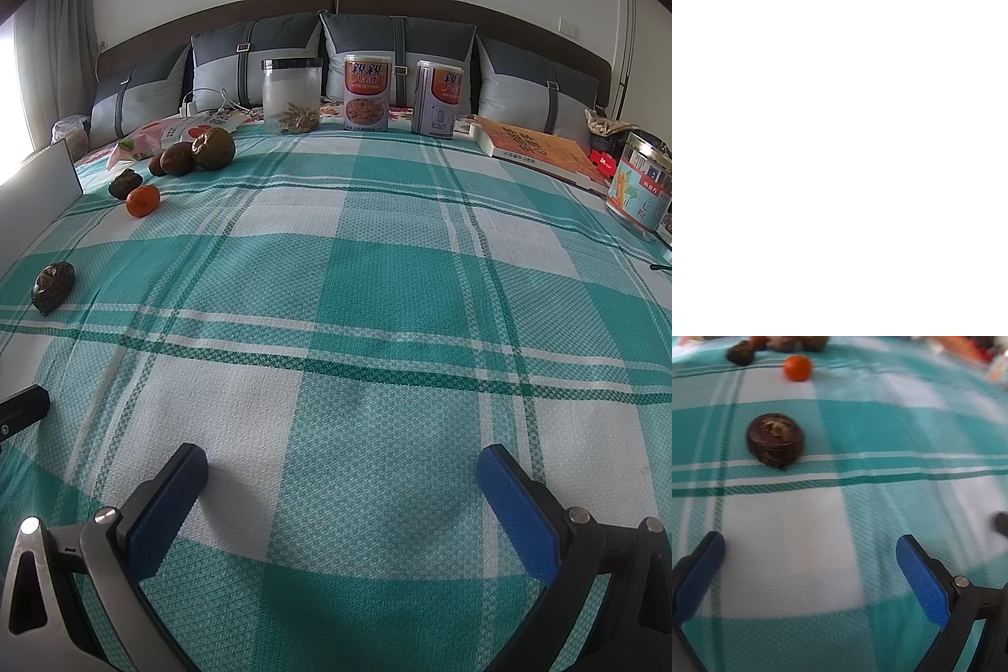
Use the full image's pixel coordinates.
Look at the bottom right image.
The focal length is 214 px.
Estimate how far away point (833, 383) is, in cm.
21.8
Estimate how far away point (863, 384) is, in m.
0.224
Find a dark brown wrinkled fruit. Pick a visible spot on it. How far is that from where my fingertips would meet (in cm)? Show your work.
Where the fingertips would meet: at (809, 531), depth ≈ 13.1 cm
Dark brown wrinkled fruit: at (775, 442), depth ≈ 13.4 cm
Forward = object depth − fingertip depth = 13.4 − 13.1 = 0.3 cm
Right of the fingertips ≈ -2.2 cm
Down from the fingertips ≈ -5.6 cm
Total distance = √(forward² + right² + down²) = √(0.3² + (-2.2)² + (-5.6)²) = 6.0 cm
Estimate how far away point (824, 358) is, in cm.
26.0
